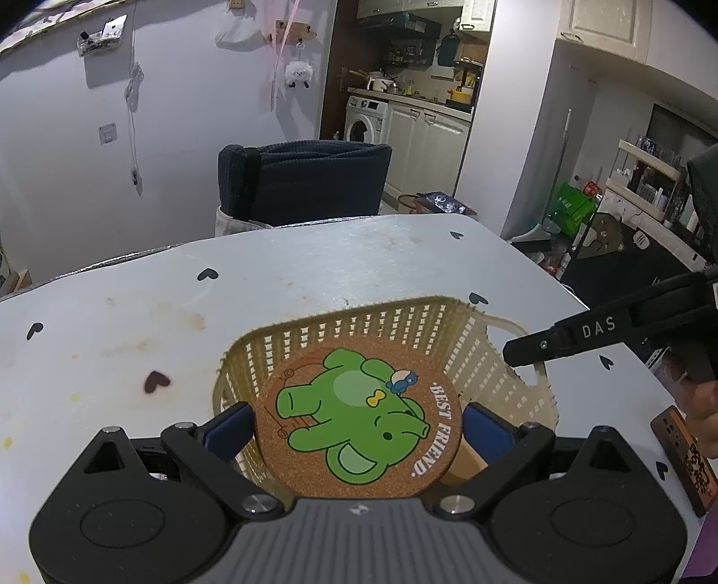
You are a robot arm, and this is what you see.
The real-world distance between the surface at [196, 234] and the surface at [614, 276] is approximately 1730 mm.
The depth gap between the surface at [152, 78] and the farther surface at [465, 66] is 927 mm.
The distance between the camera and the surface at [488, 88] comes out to 1381 mm.
